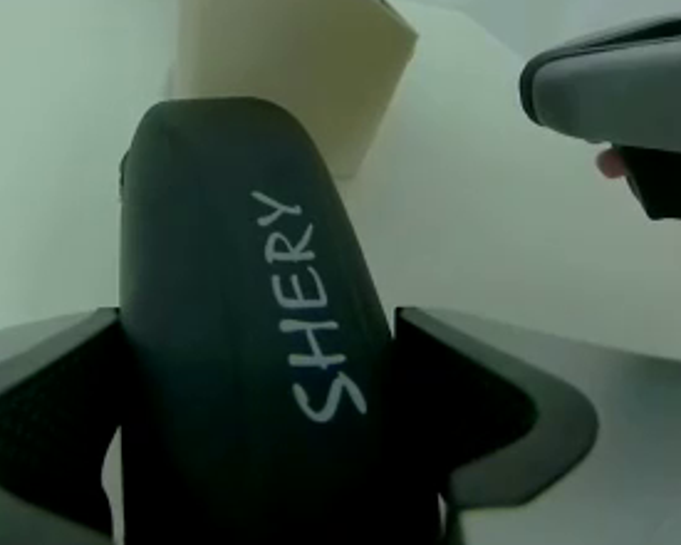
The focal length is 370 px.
farthest of point (370, 95) and the beige box seen at (288, 43): point (370, 95)
spatial distance point (489, 63) to the beige box seen at (288, 43): 35.5 centimetres
point (196, 43) camera depth: 11.5 centimetres
camera depth of point (248, 73): 13.0 centimetres
point (102, 68) farther than point (216, 45) by: 7.9 centimetres
est. distance point (385, 248) to point (102, 68): 22.3 centimetres
point (489, 63) distance from lens: 38.2 centimetres
